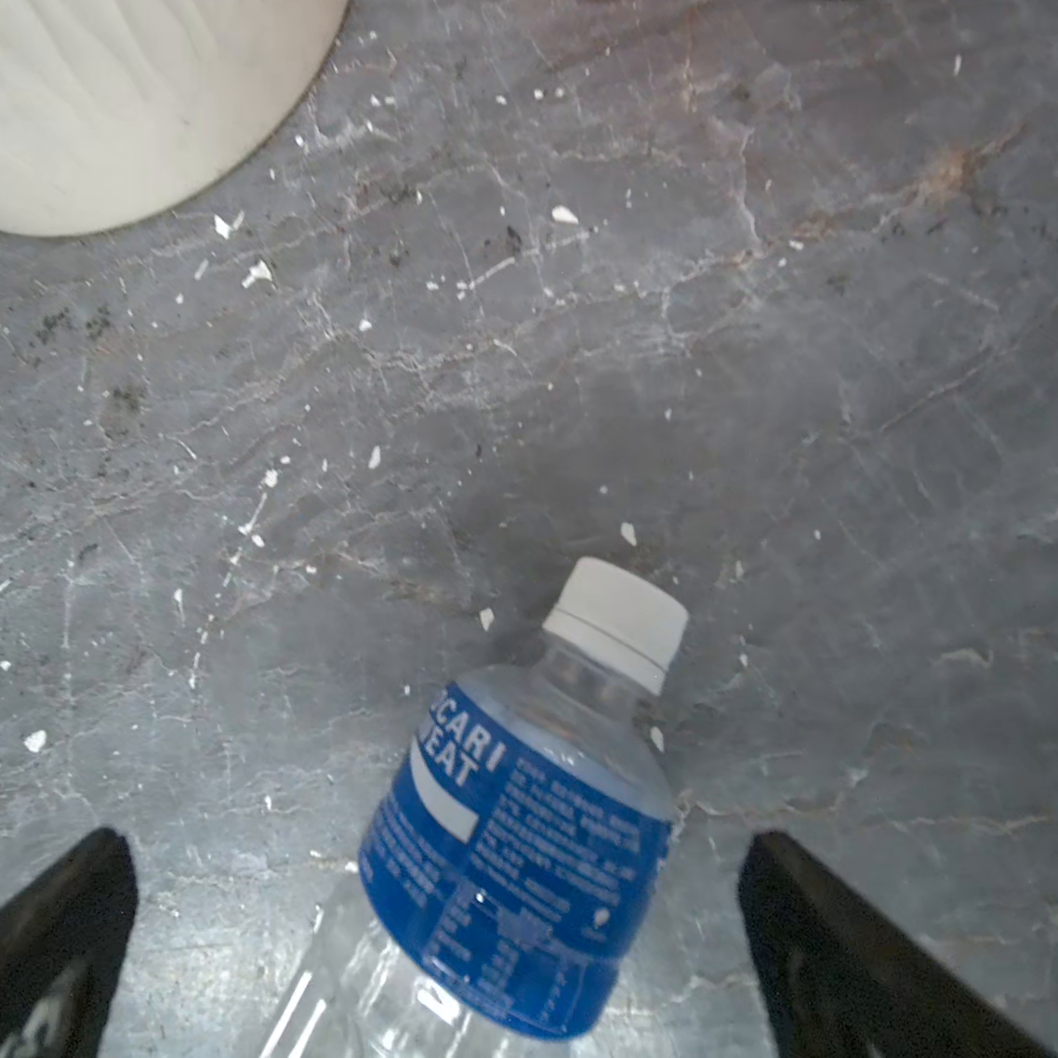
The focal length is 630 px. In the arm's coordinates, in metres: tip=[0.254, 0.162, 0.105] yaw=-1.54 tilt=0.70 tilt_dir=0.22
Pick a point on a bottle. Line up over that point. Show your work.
Bottle: at (477, 928)
Spot straight below the gripper: (460, 801)
Offset right in the image ~ 0.003 m
Offset up in the image ~ -0.022 m
Image right, in the arm's axes = (cos(yaw), sin(yaw)) = (cos(-1.54), sin(-1.54)) = (0.031, -1.000)
Image up, in the arm's axes = (-sin(yaw), cos(yaw)) = (1.000, 0.031)
Move = offset right * image right + offset up * image up = 0.003 * (0.031, -1.000) + (-0.022) * (1.000, 0.031) = (-0.022, -0.004) m
New position = tip + move = (0.254, 0.162) + (-0.022, -0.004) = (0.232, 0.158) m
Length of the move = sqrt((-0.022)**2 + (-0.004)**2) = 0.022 m
Lined up before moving (within 0.02 m)? 0.022 >= 0.02, so no
